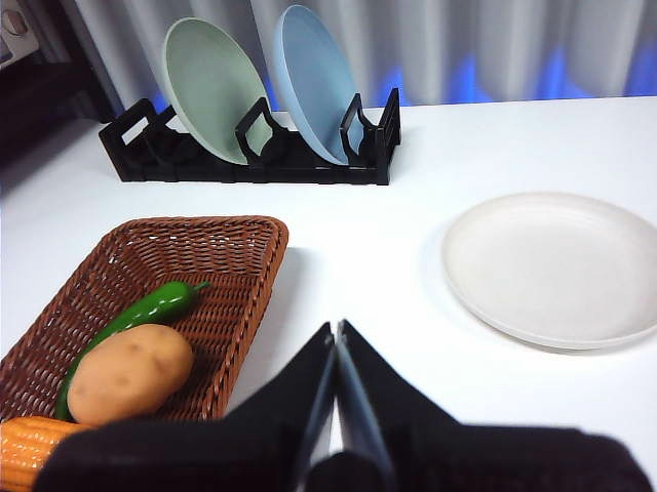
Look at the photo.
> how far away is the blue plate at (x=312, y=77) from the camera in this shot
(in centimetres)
Approximately 60.7 centimetres.
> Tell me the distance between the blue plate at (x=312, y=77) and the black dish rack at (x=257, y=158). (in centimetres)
Roughly 13.0 centimetres in a straight line.
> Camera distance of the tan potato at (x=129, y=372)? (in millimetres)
The depth is 323 millimetres.
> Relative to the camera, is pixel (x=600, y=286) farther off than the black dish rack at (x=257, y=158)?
No
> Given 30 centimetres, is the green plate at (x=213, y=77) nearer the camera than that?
No
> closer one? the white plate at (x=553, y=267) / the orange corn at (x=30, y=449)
The orange corn is nearer.
